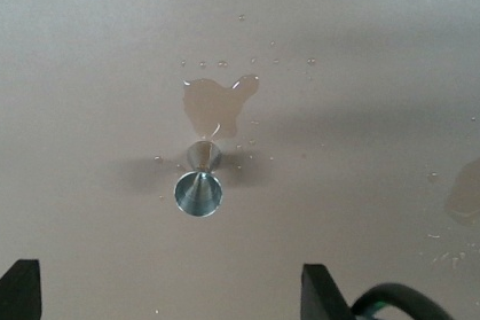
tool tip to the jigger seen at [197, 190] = 0.28 metres.
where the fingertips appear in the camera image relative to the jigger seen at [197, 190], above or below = Below.
